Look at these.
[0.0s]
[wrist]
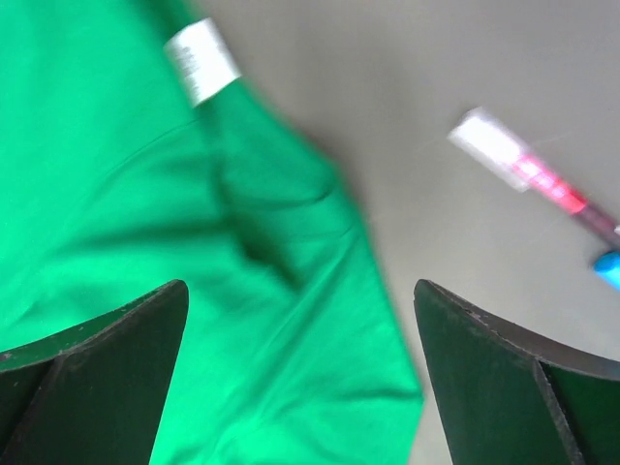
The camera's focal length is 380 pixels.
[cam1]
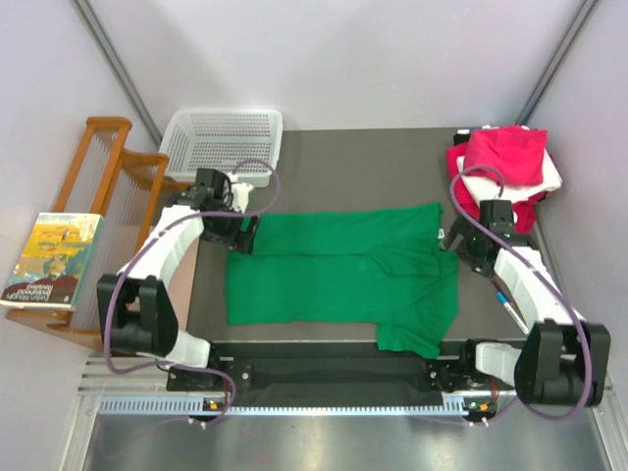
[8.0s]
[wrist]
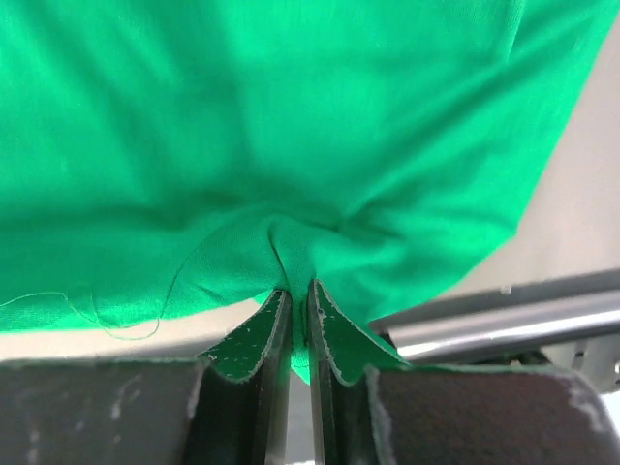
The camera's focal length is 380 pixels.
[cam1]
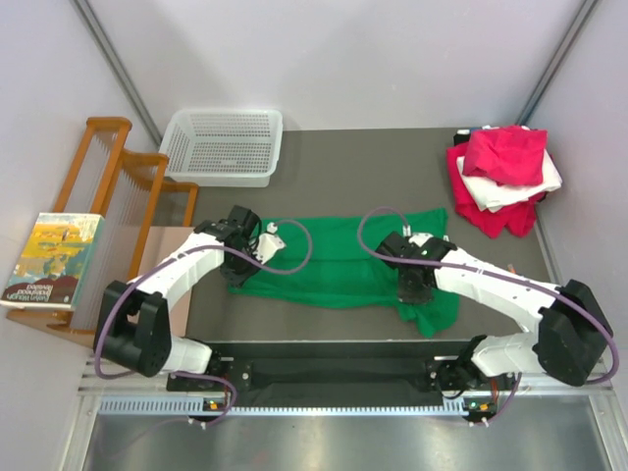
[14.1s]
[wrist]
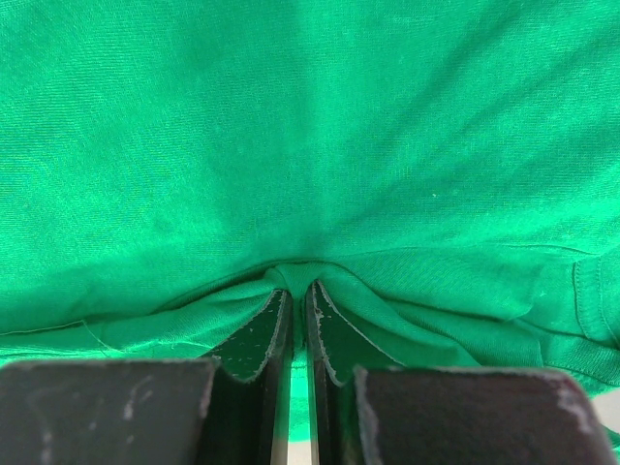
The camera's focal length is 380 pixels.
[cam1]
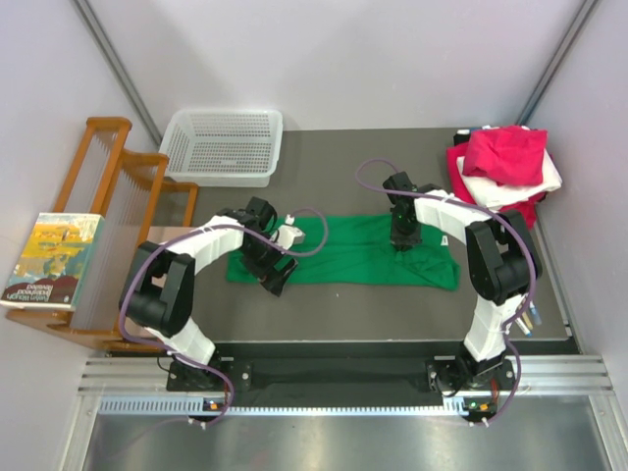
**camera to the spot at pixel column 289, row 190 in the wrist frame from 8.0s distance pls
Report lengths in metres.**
In camera coordinates, the spot at pixel column 289, row 190 in the wrist frame from 8.0s has a depth of 0.187 m.

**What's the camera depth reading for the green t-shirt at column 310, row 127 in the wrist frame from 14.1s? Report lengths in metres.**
Along the camera's viewing axis, the green t-shirt at column 310, row 127 in the wrist frame from 14.1s is 0.114 m out.

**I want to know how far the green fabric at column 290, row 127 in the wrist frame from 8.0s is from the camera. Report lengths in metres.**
The camera sees the green fabric at column 290, row 127 in the wrist frame from 8.0s at a depth of 0.173 m.

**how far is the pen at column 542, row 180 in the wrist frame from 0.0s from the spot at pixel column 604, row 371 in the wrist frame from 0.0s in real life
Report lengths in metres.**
The distance of the spot at pixel column 604, row 371 in the wrist frame from 0.0s from the pen at column 542, row 180 in the wrist frame from 0.0s is about 0.124 m.

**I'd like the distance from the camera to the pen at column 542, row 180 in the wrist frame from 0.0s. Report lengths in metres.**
In camera coordinates, the pen at column 542, row 180 in the wrist frame from 0.0s has a depth of 0.168 m.

